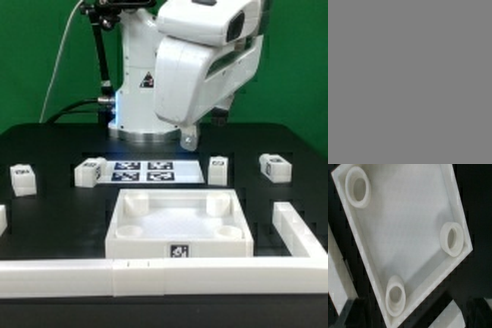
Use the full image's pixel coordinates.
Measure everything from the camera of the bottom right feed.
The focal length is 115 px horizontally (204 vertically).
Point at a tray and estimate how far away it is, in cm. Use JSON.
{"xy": [401, 237], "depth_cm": 21.1}
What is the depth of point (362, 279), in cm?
20.8
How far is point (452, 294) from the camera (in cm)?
23.8
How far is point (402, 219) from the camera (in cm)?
20.8
